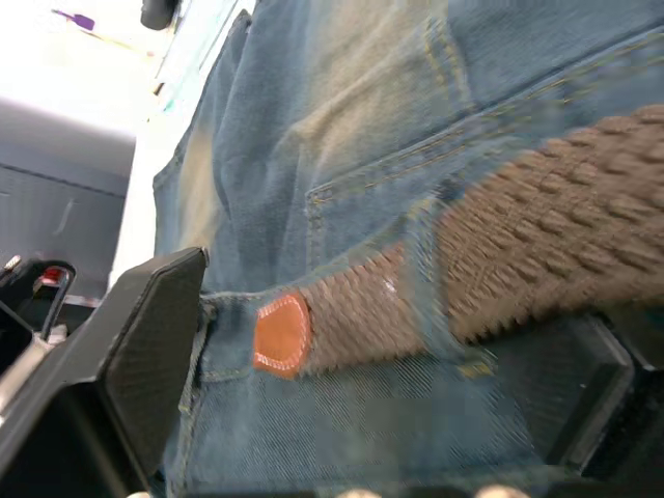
- Give the depth of the strap near (540, 259) relative to the camera. Use inches. Roughly is fine. Digits only. (Use "missing" if it's out of view.)
= 3
